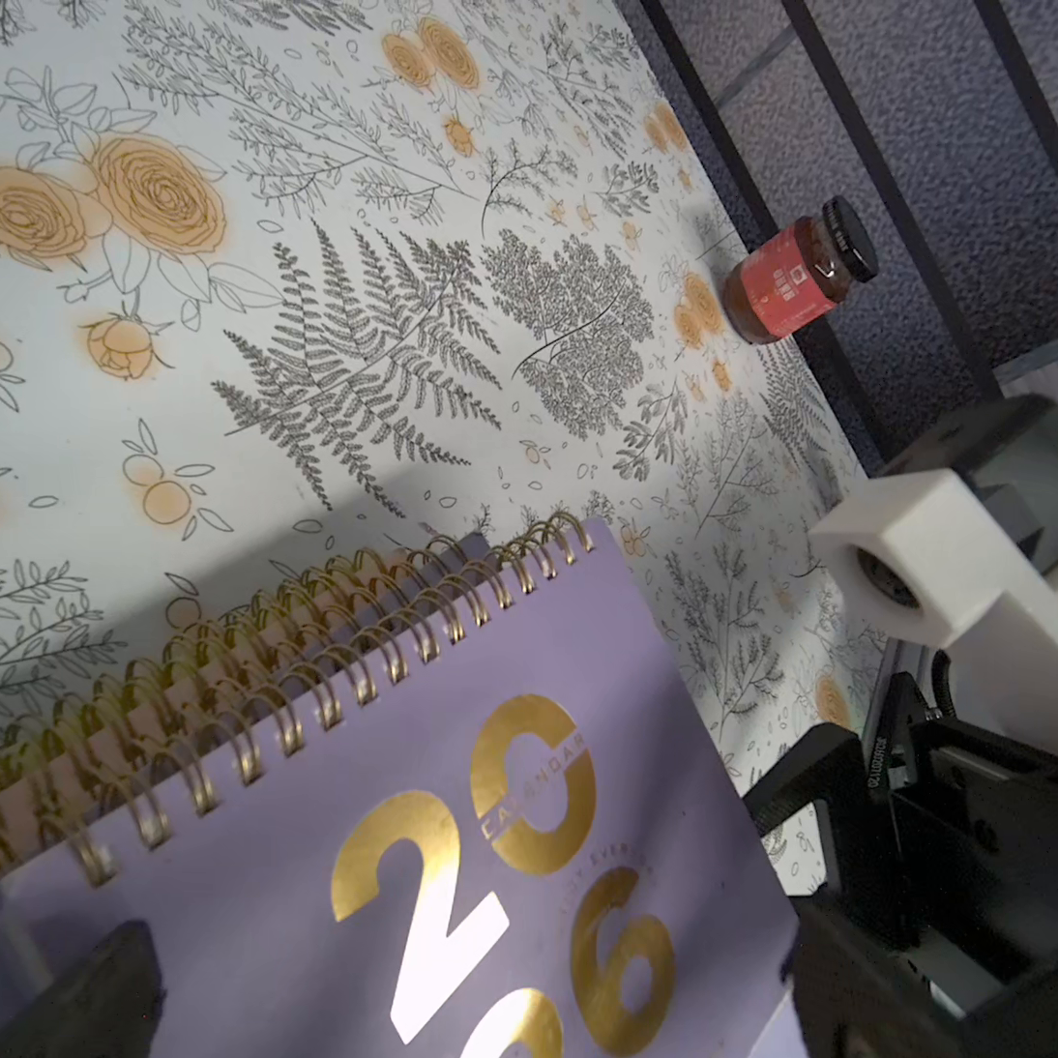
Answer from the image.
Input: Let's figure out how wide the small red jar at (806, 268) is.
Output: The true width of the small red jar at (806, 268) is 6.0 cm.
